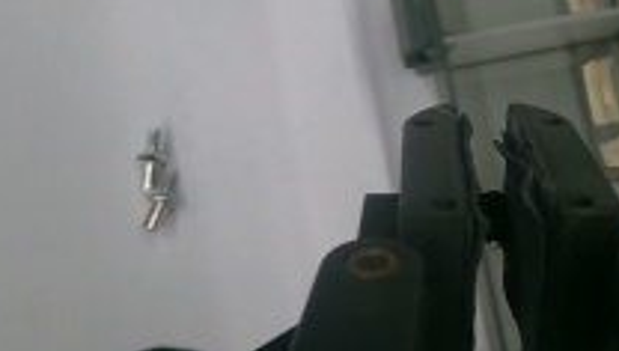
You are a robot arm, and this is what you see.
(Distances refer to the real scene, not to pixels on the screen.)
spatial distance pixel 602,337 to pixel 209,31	16.9 cm
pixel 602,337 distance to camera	7.3 cm
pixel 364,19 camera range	20.9 cm
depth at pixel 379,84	20.9 cm
